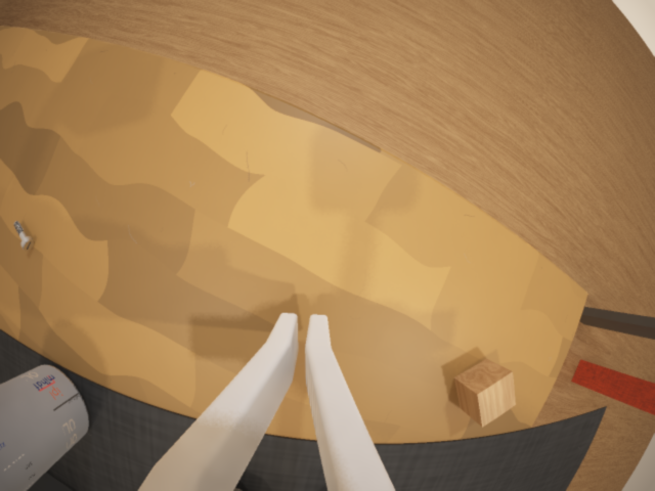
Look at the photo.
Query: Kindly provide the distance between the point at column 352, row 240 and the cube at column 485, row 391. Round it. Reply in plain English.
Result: The vector from the point at column 352, row 240 to the cube at column 485, row 391 has a length of 0.11 m.
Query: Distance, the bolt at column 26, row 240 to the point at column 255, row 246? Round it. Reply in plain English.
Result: The segment joining the bolt at column 26, row 240 and the point at column 255, row 246 has a length of 0.15 m.
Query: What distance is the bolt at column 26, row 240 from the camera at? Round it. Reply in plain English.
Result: From the lens, the bolt at column 26, row 240 is about 0.11 m away.
